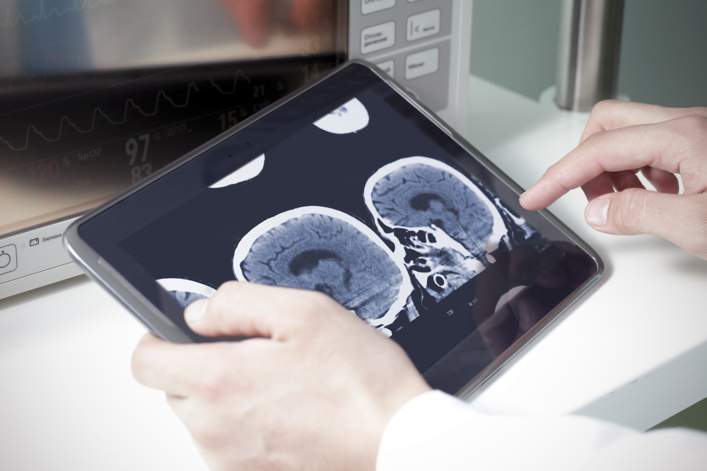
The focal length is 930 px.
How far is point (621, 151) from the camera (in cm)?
50.7
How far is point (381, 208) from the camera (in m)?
0.501
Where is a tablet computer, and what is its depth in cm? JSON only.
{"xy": [344, 230], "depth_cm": 48.3}
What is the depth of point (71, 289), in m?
0.524
